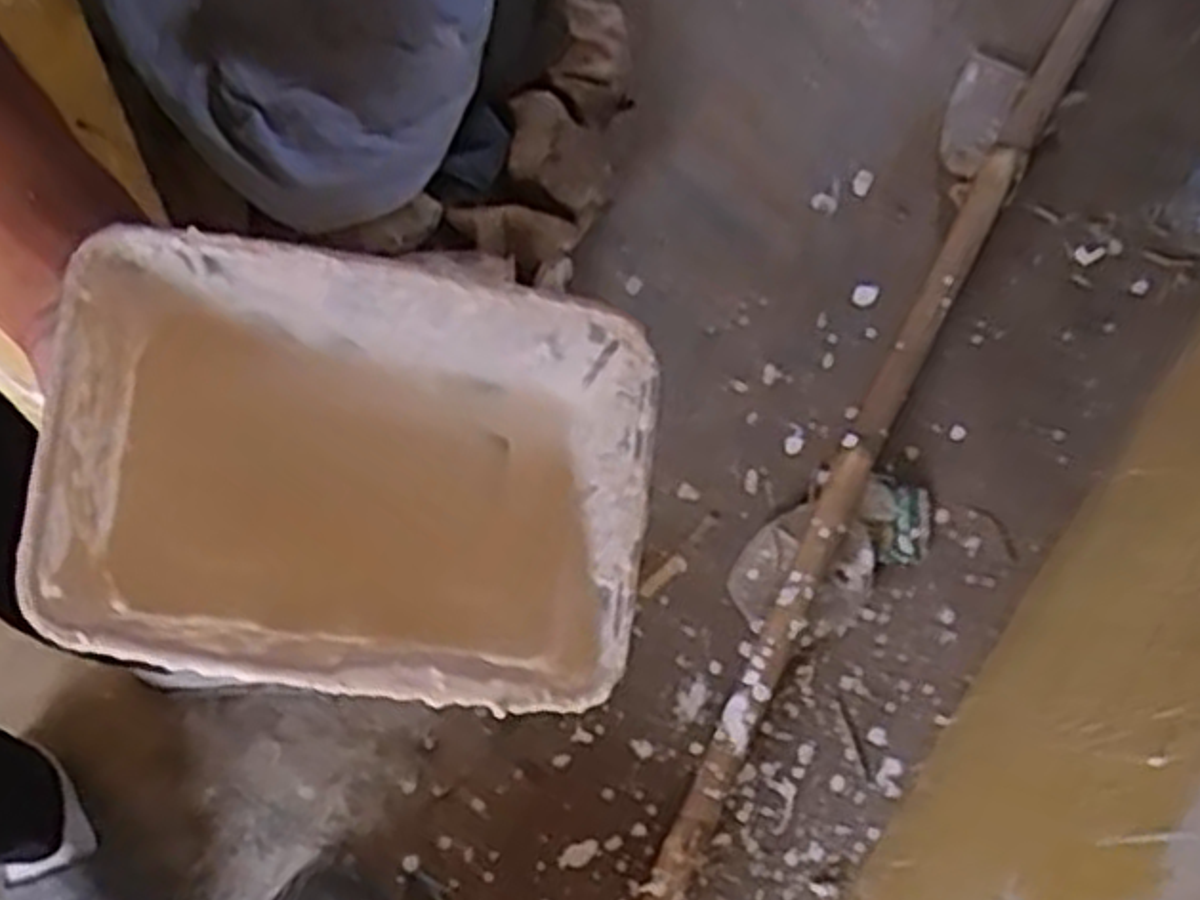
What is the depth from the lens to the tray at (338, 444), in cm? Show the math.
Edges: (37, 443), (647, 512)
Physical span across the view ~ 19.1 cm
Span in the image = sqrt((647 - 37)**2 + (512 - 443)**2) = 614 px
Focal length ~ 1230 px
Distance = focal length * physical span / span in the image = 1230 * 19.1 / 614 = 38.3 cm
